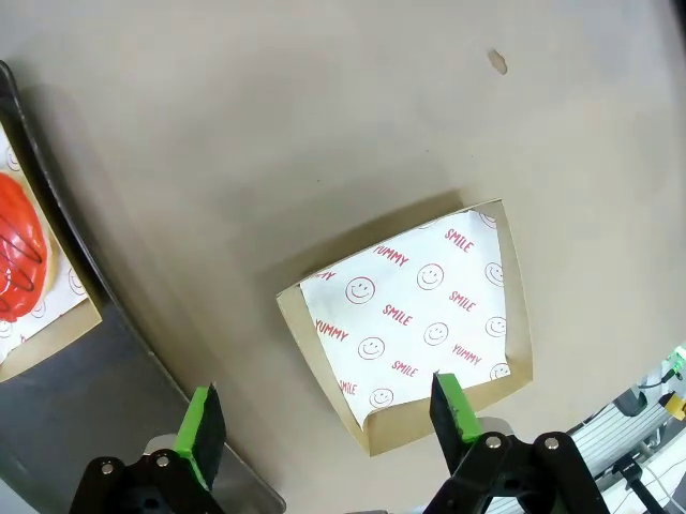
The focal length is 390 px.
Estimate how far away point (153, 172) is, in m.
0.20
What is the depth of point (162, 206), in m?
0.20
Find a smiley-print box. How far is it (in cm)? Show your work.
Pixel: (477, 336)
Edges: (310, 367), (520, 276)
Size in pixels = √((520 − 310)² + (367 − 276)²) = 229 px
True size ≈ 14.0 cm
Distance = focal length × true size ÷ size in pixels = 390 × 14.0 ÷ 229 = 23.8 cm
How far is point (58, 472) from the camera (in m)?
0.26
